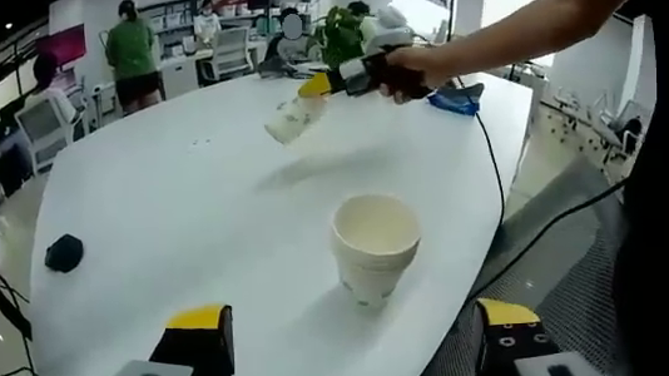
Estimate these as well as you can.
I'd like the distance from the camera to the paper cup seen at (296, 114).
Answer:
0.378 m.
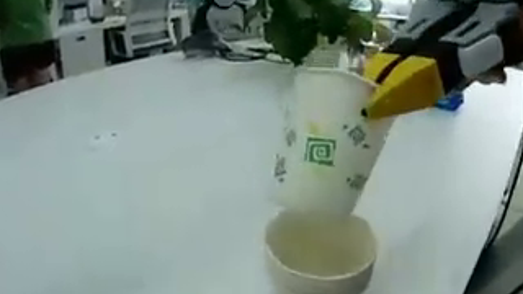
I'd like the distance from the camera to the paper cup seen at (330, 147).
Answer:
0.196 m.
